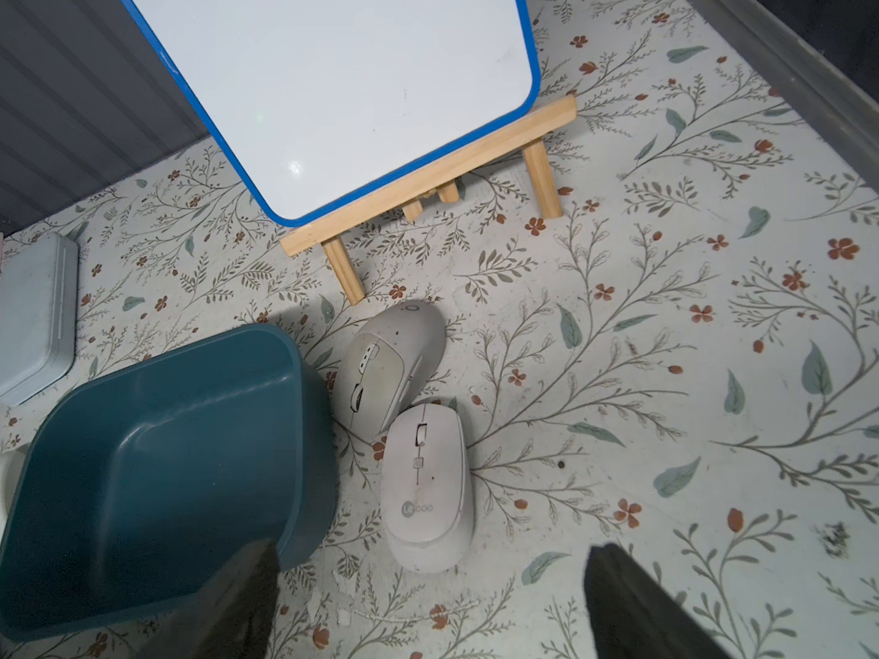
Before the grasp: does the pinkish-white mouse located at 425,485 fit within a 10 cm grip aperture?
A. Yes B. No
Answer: A
